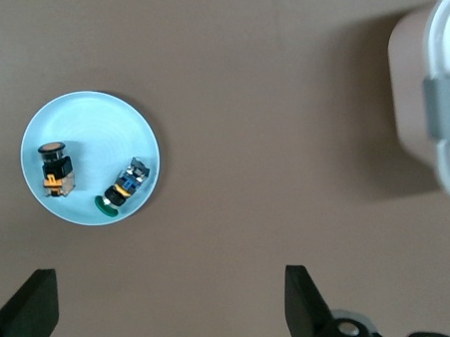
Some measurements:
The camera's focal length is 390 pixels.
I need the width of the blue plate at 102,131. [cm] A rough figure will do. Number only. 18
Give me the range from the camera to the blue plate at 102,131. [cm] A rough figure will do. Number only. 52
